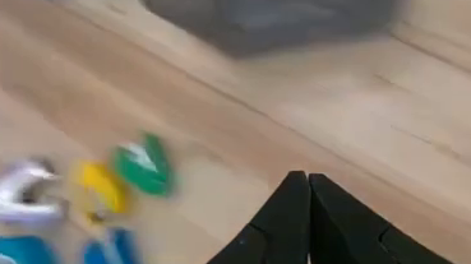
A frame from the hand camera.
As seen from the camera, a string stretched from the gripper to the blue tape roll at [8, 256] would run in which direction, left or right?
[A] right
[B] left
=> B
Suppose the blue tape roll at [8, 256] gets flicked horizontally so it crosses the whole picture before leaving. Does it go right or left?
[A] right
[B] left
=> A
